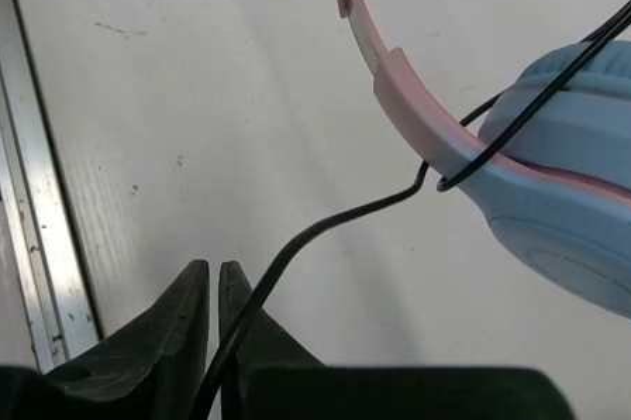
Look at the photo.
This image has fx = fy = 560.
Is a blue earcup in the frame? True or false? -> True
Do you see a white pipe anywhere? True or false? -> False
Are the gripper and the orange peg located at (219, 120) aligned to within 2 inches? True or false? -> I can't tell, because I don't see any orange peg.
